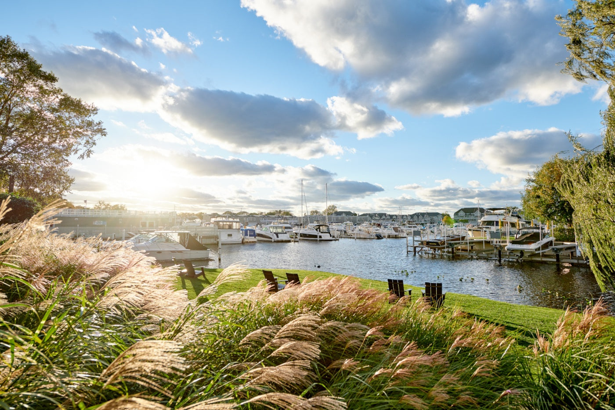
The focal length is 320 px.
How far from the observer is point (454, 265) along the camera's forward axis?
30875 millimetres

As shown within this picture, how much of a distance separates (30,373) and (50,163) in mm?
24222

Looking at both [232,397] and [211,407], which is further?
[232,397]

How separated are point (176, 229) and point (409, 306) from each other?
4850 centimetres

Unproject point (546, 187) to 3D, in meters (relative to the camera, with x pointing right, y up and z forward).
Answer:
(22.27, 1.66, 29.41)

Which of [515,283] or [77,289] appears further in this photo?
[515,283]

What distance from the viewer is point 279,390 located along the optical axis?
2.49 metres

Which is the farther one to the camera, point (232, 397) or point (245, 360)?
point (245, 360)

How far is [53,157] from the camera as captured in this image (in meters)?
20.1

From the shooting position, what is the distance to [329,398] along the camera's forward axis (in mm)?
1793

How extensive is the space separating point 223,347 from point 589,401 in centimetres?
374

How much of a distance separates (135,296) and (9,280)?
8.82ft

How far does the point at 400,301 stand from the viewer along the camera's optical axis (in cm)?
523

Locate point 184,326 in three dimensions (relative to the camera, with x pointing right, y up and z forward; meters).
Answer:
(-1.07, -1.06, 2.75)

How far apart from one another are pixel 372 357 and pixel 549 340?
3.64 meters

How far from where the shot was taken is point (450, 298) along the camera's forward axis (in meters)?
12.1

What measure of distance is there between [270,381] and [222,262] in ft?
96.7

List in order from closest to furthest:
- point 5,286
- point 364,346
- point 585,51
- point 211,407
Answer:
point 211,407 < point 364,346 < point 5,286 < point 585,51

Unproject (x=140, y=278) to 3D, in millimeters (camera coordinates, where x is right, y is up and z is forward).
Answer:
(-1677, -743, 3162)

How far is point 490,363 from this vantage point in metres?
3.19

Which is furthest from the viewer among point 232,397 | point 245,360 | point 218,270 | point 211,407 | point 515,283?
point 515,283

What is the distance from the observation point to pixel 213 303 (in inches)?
129

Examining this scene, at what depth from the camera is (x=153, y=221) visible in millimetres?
69938
